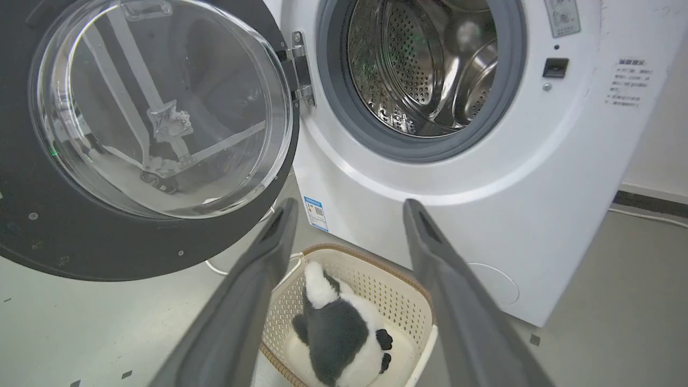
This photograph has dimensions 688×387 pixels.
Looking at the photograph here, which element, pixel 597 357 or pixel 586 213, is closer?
pixel 586 213

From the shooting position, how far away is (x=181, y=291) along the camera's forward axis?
718mm

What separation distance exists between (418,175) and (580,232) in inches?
9.73

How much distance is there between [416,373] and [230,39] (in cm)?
56.2

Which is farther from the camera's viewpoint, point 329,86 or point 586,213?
point 329,86

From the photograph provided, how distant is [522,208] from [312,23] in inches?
18.13

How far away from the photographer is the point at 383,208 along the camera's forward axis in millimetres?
569

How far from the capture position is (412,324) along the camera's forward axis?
0.48 meters

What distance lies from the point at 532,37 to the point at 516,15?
1.21 inches

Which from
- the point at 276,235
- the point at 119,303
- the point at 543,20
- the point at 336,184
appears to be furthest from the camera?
the point at 119,303

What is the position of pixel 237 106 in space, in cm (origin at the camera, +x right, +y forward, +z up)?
(-18.7, 46.7, 14.9)

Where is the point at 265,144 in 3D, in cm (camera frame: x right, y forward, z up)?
(-15.3, 52.0, 9.0)

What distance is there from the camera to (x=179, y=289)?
72.5 centimetres

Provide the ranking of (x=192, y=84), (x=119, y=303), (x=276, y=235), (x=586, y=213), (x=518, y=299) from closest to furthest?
(x=276, y=235) < (x=586, y=213) < (x=192, y=84) < (x=518, y=299) < (x=119, y=303)

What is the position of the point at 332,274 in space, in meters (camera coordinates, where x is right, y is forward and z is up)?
(-0.022, 0.591, -0.190)

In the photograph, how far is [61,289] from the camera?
78.4 centimetres

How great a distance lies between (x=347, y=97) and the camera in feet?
1.77

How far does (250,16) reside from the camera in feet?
1.40

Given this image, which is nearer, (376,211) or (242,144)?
(242,144)

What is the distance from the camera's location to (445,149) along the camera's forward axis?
16.90 inches

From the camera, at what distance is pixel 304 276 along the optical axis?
0.57 m

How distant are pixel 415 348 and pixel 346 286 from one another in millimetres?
168

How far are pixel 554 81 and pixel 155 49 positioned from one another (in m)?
0.52
